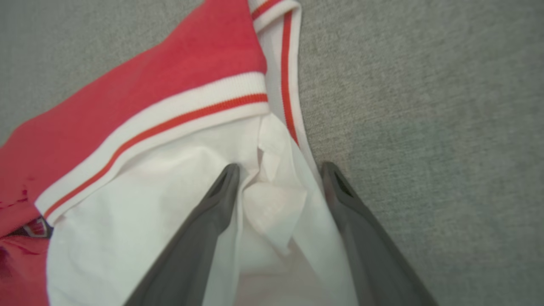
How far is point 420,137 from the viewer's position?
85 millimetres

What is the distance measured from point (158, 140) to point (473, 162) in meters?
0.13

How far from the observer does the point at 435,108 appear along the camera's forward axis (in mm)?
83

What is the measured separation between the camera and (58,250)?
0.383 feet

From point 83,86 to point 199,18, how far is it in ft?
0.36

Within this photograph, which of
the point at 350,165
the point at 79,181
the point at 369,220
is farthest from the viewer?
the point at 79,181

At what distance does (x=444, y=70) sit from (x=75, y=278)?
0.21m

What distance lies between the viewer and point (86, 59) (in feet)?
0.45

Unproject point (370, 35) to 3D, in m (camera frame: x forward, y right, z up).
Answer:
(0.088, 0.043, 0.049)

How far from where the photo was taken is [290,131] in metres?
0.10

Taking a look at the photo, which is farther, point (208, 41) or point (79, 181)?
point (79, 181)

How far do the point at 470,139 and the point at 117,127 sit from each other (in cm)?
16.0

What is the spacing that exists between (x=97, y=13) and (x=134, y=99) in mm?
92

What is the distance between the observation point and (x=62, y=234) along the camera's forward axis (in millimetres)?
119

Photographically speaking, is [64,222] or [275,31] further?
[64,222]

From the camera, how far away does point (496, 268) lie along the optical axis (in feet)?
0.27

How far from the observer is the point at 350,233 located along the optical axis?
0.07 m

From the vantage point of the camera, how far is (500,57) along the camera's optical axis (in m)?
0.08

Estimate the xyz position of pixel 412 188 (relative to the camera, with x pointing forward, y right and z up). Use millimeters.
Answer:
(87, 60, -15)

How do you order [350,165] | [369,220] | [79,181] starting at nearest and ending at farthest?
[369,220] → [350,165] → [79,181]

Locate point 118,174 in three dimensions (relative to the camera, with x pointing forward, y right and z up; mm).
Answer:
(113, -84, -12)

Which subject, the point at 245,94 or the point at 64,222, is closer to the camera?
the point at 245,94
